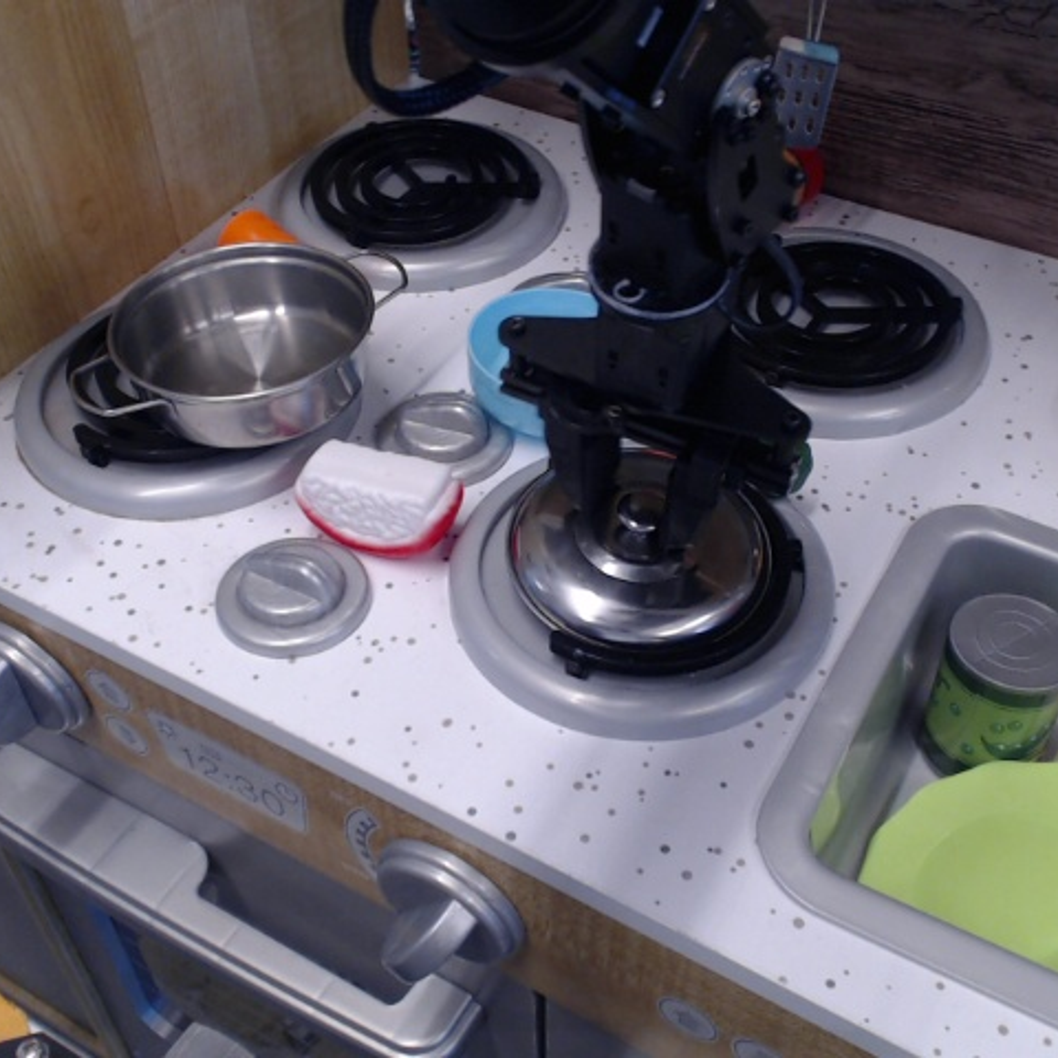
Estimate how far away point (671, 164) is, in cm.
35.1
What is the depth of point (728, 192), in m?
0.33
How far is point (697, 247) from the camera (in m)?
0.36
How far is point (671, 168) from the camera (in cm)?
35.0
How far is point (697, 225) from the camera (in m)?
0.35
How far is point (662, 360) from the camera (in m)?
0.39
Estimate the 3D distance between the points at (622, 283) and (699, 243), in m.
0.03
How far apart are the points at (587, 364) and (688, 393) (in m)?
0.03
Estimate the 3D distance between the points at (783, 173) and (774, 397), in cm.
7.7
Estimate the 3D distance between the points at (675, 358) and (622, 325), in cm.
1.8
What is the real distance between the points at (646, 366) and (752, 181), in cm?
6.9
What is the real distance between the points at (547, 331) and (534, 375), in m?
0.02
